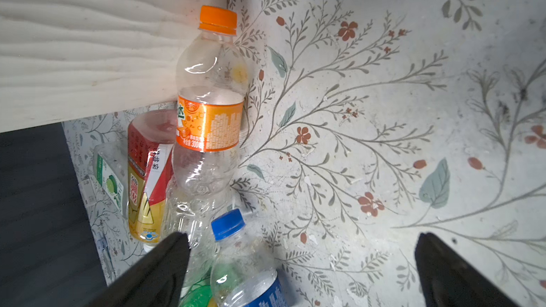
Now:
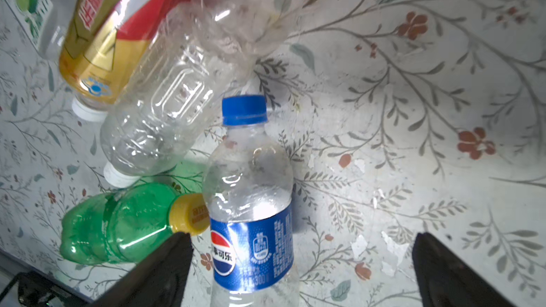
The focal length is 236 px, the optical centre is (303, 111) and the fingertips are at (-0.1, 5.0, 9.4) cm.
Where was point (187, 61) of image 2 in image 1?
[180, 211]
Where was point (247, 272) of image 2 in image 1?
out of view
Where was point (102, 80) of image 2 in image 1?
[151, 229]
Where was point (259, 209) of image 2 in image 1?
[244, 296]
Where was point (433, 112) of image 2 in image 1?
[337, 189]
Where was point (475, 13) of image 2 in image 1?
[330, 117]
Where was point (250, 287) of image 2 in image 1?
out of view
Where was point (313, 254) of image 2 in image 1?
out of view
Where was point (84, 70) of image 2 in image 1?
[140, 228]
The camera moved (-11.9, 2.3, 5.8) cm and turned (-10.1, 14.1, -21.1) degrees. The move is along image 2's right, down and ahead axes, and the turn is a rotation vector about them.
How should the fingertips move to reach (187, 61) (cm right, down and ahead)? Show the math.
Match in image 1: (180, 211)
Lens distortion: small
Without the rotation = (180, 211) rotated by (10.1, -14.1, 21.1) degrees = (76, 111)
Disparity in x = 76 − 187 = -111 px
Pixels from centre = 76 − 303 = -227 px
Depth = (focal length × move right − pixels from centre × move ahead) / disparity = (236 × (-11.9) − (-227) × 5.8) / (-111) = (-2808.4 − (-1316.6)) / (-111) = -1491.8 / (-111) = 13.4 cm
Right of the camera = (x − centre x) × depth / focal length = (187 − 303) × 13.4 / 236 = -6.6 cm
Down from the camera = (y − centre y) × depth / focal length = (61 − 111) × 13.4 / 236 = -2.8 cm
From the fingertips = (right, down, depth) − fingertips = (-6.6, -2.8, 13.4) − (-0.1, 5.0, 9.4) = (-6.5, -7.8, 4.0) cm
Between the fingers? no
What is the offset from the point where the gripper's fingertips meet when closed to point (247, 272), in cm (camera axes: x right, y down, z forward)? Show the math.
Match in image 1: out of view, so can't triangulate
Estimated depth ≈ 14.4 cm
Right of the camera ≈ -3.4 cm
Down from the camera ≈ 9.2 cm
From the fingertips = (right, down, depth) − fingertips = (-3.4, 9.2, 14.4) − (-0.1, 5.0, 9.4) = (-3.3, 4.2, 5.0) cm
Between the fingers? no
